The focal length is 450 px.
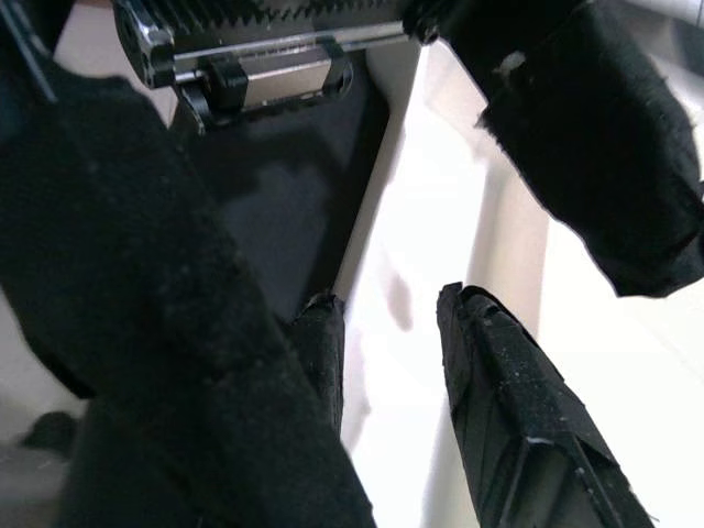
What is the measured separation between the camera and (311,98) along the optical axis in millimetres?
89

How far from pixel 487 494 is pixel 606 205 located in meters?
0.051

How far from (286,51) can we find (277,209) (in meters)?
0.092

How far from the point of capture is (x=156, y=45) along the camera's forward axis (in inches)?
2.62

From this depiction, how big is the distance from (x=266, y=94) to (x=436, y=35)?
0.115ft

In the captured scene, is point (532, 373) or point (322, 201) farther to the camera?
point (322, 201)

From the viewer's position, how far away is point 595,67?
6.9 cm

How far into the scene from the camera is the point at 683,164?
6.7 cm

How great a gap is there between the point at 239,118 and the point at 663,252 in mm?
75

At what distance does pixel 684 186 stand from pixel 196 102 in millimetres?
78

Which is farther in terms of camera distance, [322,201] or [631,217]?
[322,201]

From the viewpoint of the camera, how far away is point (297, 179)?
173mm

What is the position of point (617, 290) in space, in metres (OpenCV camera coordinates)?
(0.042, 0.005, 0.071)

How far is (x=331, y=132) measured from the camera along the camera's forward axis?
7.26 inches

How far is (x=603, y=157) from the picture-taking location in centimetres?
7.4

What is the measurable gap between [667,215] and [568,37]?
32 mm

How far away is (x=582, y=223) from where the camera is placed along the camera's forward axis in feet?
0.263

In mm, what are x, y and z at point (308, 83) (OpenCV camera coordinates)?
(-9, -33, 85)

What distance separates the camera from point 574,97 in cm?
7.3

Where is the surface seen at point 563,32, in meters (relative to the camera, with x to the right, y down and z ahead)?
(0.033, -0.035, 0.071)

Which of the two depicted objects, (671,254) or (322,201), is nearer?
(671,254)
